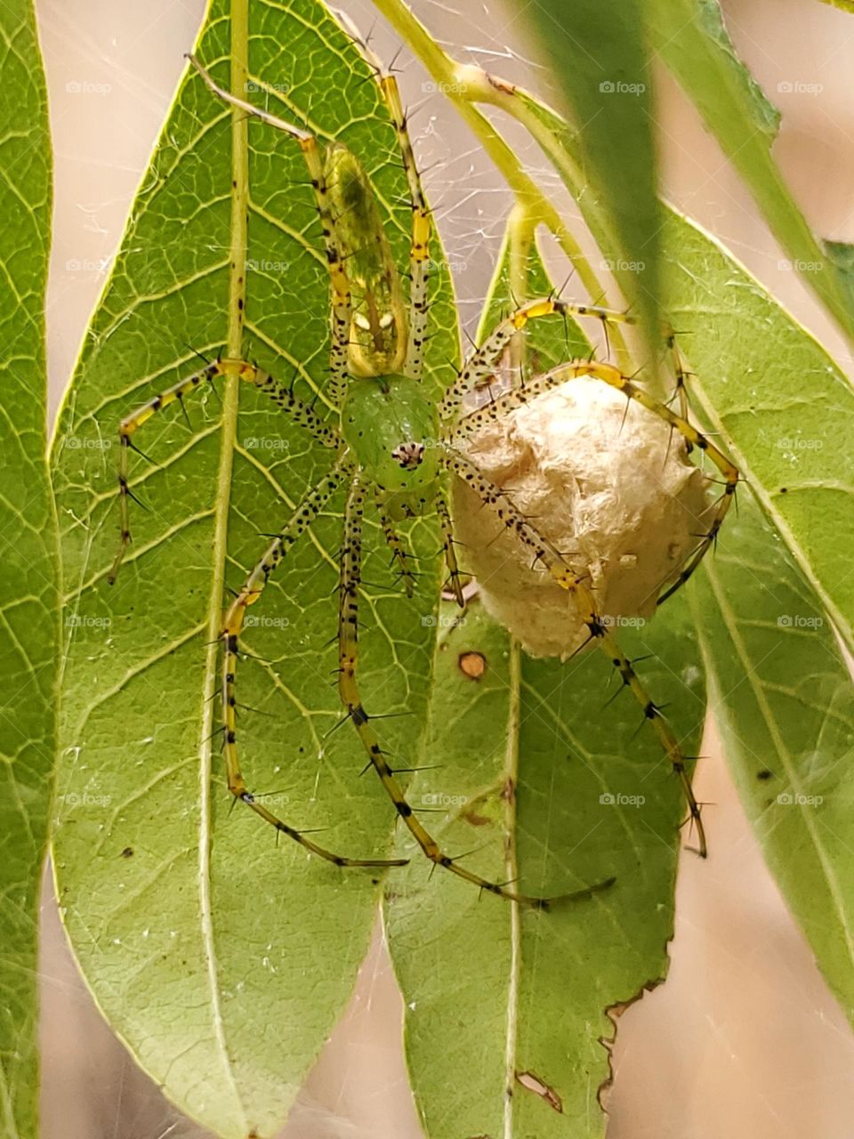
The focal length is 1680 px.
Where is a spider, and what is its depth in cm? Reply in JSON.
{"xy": [403, 455], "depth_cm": 8.5}
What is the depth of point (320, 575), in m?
0.09
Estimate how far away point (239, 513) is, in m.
0.09
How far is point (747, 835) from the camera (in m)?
0.09
